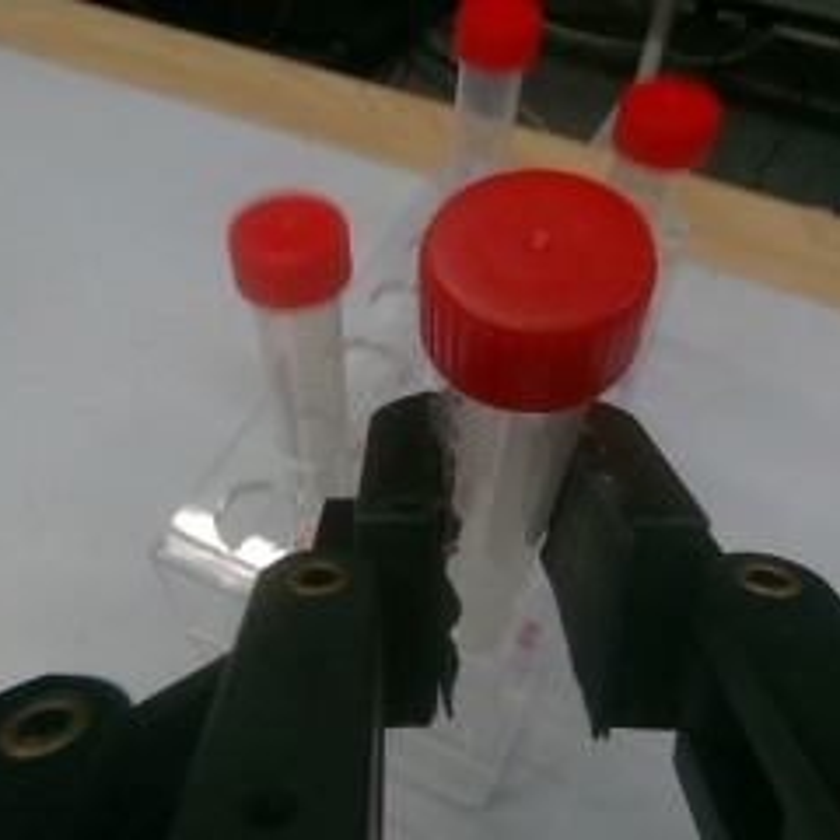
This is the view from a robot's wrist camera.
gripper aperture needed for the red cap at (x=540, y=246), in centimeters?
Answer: 1.6 cm
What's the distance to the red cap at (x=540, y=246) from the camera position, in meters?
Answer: 0.054 m
